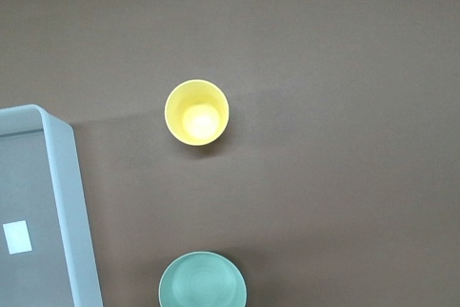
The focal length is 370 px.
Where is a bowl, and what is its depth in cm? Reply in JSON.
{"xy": [203, 295], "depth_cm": 54.4}
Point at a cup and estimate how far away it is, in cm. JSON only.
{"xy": [197, 113], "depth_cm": 50.9}
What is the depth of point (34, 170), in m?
0.529
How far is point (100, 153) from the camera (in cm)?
52.3
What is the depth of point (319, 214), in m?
0.523
